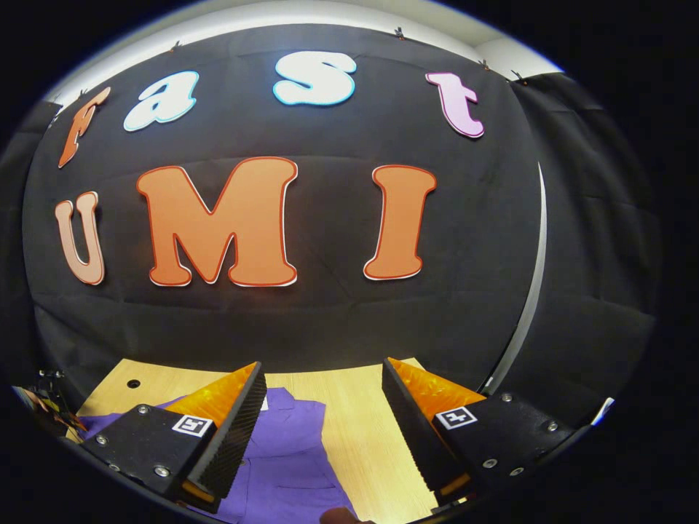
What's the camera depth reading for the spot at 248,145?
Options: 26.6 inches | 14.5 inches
14.5 inches
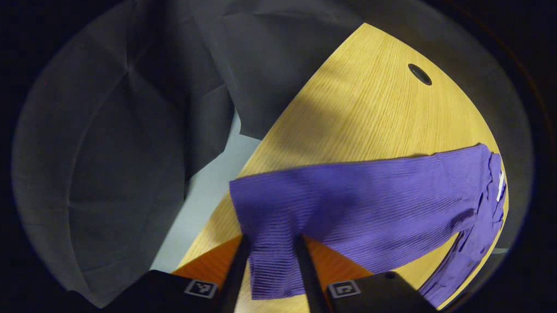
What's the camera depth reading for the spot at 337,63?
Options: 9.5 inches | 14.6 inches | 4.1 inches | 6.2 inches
6.2 inches
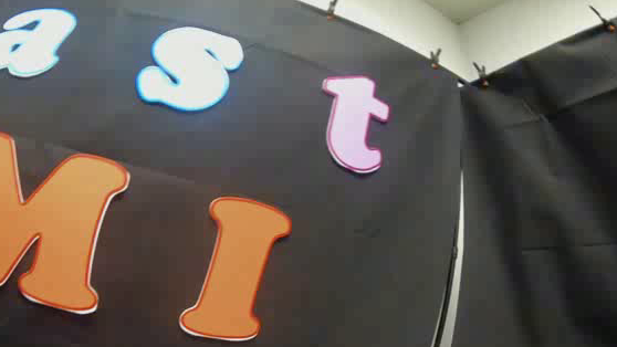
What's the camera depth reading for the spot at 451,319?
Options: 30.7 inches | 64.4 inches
30.7 inches
